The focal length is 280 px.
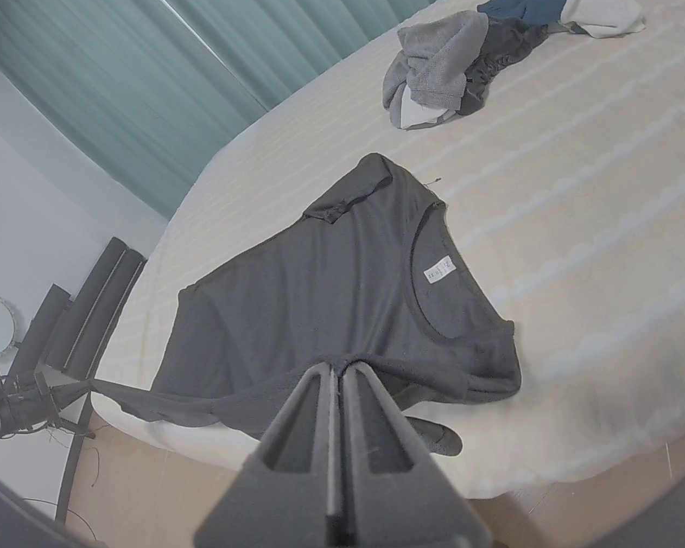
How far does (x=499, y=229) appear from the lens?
0.893ft

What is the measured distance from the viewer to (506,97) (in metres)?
0.348

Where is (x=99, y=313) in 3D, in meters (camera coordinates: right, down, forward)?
(-1.843, 0.388, 1.746)

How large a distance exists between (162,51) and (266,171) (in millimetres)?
1468

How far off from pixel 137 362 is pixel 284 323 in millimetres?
533

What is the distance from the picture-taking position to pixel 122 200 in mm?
2128

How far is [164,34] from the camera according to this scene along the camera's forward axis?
1119 mm

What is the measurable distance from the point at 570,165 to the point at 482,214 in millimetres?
117

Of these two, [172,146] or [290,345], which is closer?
[290,345]

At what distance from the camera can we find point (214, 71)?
1.366 meters

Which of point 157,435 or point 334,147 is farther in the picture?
point 334,147

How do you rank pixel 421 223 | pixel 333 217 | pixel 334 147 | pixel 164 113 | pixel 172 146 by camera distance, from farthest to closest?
pixel 172 146, pixel 164 113, pixel 334 147, pixel 333 217, pixel 421 223

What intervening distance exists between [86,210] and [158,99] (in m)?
1.200

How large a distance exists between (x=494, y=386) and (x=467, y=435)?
0.048 m

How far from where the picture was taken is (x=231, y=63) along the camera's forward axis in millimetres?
1332

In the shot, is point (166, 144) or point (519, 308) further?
point (166, 144)

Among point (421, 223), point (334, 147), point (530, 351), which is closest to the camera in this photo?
point (530, 351)

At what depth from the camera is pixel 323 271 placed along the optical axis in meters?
0.399

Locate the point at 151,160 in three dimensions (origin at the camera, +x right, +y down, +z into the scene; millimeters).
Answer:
(-1603, -887, 1914)

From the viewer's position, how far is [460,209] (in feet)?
1.032

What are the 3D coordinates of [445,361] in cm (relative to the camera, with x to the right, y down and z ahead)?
(8.9, 7.8, 24.0)

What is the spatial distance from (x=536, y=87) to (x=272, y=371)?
1.831ft

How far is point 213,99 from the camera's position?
1.526m
